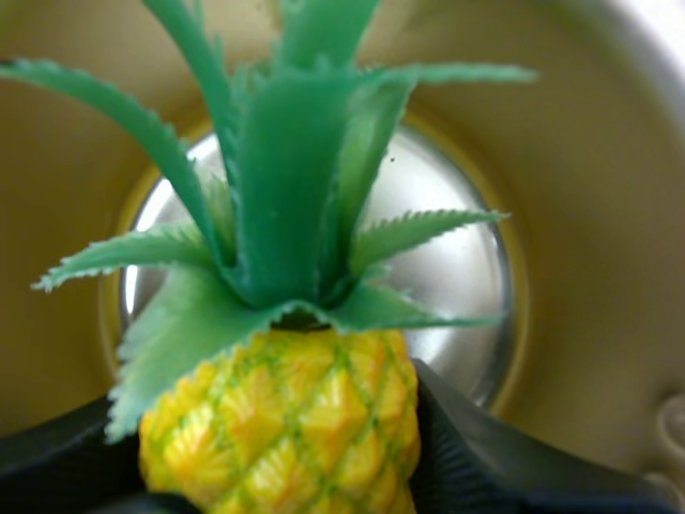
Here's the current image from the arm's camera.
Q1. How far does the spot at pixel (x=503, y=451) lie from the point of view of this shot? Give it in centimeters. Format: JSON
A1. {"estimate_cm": 6.4}

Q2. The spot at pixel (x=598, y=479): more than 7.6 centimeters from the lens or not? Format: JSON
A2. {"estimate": false}

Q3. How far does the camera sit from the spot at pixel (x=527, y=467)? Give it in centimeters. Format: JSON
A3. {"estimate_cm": 5.9}

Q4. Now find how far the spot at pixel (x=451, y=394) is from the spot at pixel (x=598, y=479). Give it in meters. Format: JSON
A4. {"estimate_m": 0.034}

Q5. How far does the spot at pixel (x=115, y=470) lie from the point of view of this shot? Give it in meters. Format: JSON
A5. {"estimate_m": 0.076}

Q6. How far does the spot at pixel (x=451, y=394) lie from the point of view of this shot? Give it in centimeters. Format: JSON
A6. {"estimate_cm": 8.6}

